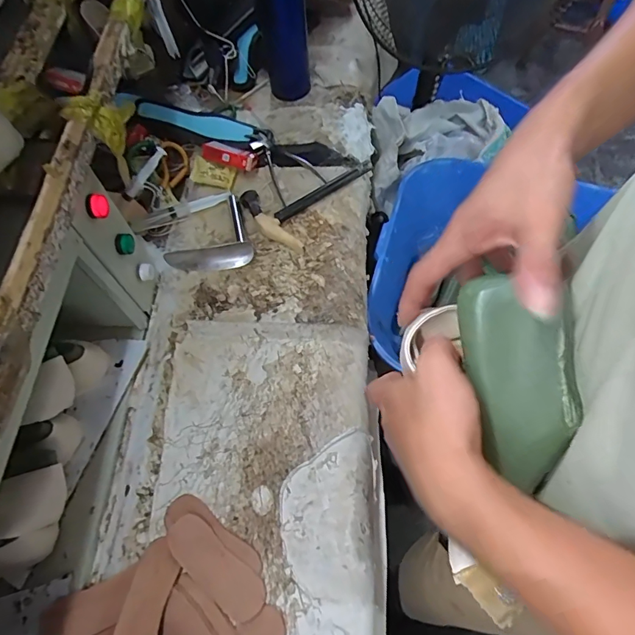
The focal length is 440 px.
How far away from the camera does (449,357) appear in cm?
29.1

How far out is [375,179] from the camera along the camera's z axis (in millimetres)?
898

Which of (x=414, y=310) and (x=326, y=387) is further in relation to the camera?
(x=326, y=387)

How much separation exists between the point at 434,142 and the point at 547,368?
2.678 ft

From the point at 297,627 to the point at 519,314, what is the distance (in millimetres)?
447

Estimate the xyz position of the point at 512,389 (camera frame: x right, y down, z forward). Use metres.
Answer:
(0.128, 0.047, 0.289)

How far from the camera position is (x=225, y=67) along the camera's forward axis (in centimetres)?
81.1

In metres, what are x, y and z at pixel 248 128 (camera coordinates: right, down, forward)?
(-0.130, -0.356, 0.827)

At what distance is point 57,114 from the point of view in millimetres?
462

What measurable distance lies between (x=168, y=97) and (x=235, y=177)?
0.201m

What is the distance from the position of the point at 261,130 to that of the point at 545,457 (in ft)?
2.432

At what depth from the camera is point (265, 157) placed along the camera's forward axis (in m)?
0.804

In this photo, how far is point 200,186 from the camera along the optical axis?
2.498ft

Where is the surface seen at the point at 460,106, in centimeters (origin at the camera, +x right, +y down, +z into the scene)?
(33.6, -49.6, 103.0)

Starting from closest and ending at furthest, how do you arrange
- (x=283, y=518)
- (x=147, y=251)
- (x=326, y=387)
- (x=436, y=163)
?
(x=283, y=518), (x=326, y=387), (x=147, y=251), (x=436, y=163)

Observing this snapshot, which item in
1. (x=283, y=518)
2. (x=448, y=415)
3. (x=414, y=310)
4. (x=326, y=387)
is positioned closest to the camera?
(x=448, y=415)

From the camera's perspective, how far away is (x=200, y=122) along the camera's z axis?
0.814 metres

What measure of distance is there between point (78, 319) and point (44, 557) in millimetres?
312

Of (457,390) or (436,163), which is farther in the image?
(436,163)

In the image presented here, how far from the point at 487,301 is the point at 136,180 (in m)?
0.531

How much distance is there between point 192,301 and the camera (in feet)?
2.263

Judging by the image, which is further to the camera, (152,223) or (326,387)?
(152,223)

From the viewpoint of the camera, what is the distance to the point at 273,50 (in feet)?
2.911
